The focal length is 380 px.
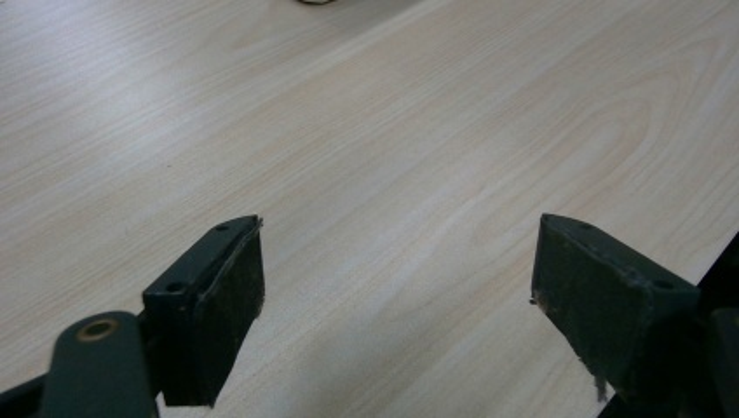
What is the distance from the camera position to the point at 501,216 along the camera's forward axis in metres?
0.16

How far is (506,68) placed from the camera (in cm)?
20.6

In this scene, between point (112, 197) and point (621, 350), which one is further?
point (112, 197)

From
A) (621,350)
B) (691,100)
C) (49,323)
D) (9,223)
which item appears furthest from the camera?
(691,100)

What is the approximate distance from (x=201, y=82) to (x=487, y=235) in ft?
0.55

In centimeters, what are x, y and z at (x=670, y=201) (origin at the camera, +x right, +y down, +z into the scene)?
(12.7, -0.3, 15.9)

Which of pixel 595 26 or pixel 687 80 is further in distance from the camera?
pixel 595 26

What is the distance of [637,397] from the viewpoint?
2.60 inches

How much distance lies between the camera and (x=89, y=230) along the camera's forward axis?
0.15 m

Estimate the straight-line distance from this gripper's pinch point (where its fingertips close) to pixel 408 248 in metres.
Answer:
0.04

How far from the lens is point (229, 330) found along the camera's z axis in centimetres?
7.7

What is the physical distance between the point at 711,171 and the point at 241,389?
213mm

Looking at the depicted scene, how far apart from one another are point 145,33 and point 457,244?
0.22 meters

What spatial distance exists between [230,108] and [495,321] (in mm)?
158

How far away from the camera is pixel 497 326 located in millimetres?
132

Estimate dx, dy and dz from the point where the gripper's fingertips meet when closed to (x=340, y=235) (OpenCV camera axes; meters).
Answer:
(-0.021, 0.003, 0.038)

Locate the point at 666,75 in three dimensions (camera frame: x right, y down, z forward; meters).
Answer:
(0.159, -0.072, 0.201)

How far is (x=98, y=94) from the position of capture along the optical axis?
0.654ft

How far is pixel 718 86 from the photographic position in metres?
0.20

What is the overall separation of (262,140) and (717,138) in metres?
0.21

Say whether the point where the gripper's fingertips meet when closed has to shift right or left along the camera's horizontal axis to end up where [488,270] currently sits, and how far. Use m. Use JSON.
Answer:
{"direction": "right", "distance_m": 0.036}

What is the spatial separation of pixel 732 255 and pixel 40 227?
0.28 metres

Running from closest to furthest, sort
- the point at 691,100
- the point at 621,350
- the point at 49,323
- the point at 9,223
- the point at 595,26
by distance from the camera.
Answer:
the point at 621,350 < the point at 49,323 < the point at 9,223 < the point at 691,100 < the point at 595,26

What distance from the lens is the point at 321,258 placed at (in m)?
0.15

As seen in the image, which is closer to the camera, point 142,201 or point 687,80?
point 142,201

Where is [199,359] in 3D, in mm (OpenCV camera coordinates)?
(-29, 26, 65)

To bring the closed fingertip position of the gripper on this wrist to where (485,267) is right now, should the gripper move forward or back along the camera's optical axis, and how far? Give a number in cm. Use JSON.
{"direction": "forward", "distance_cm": 3.1}
